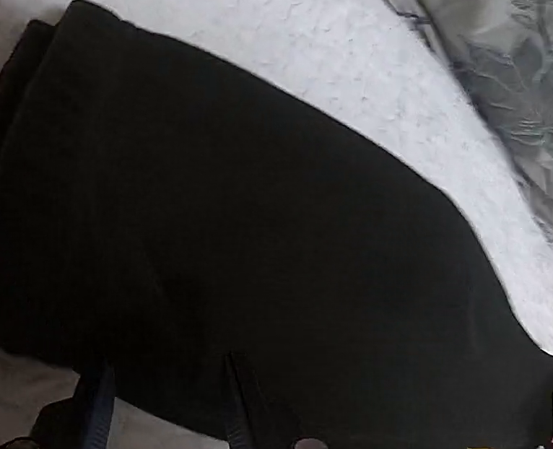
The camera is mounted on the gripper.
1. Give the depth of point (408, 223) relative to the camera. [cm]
25.3
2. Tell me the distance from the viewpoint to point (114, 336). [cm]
12.9
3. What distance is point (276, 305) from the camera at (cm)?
17.7
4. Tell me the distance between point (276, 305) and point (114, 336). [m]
0.069
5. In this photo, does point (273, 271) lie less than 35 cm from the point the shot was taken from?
Yes.
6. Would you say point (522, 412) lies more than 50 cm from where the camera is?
No.
